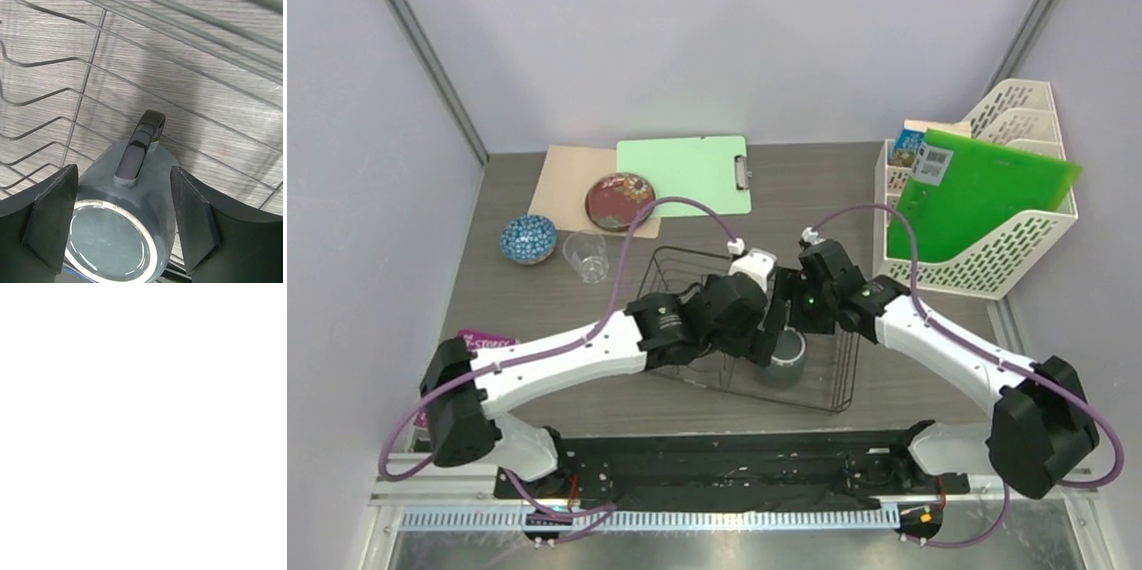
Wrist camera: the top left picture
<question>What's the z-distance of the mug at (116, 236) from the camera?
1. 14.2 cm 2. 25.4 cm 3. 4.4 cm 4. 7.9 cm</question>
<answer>1.</answer>
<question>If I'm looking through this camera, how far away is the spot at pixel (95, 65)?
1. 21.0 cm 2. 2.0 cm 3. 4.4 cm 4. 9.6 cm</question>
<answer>1.</answer>
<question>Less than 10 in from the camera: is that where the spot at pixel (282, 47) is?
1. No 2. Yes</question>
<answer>2.</answer>
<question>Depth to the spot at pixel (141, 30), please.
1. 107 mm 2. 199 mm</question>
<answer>2.</answer>
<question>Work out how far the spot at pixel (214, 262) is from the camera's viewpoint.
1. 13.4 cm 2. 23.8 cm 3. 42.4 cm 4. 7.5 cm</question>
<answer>4.</answer>
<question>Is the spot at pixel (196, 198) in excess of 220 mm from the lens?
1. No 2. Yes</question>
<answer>1.</answer>
